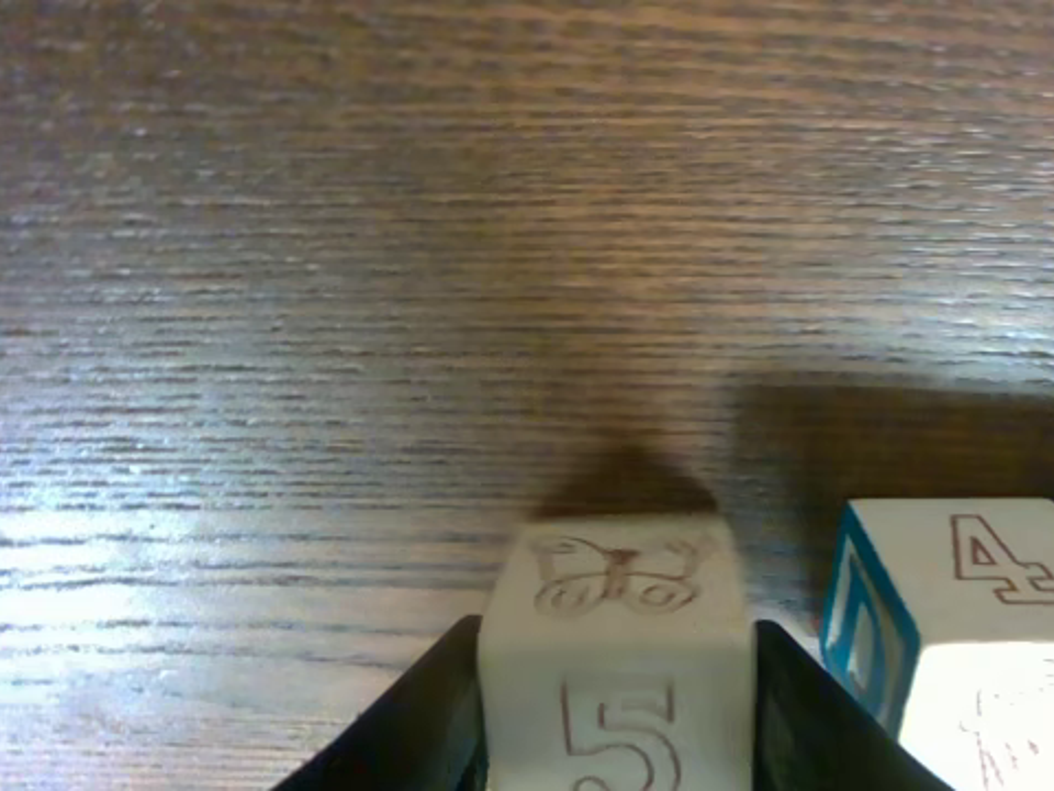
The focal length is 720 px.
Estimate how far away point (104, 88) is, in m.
0.081
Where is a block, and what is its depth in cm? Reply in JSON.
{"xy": [618, 658], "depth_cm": 7.7}
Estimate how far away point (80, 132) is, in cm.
8.3
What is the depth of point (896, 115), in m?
0.083
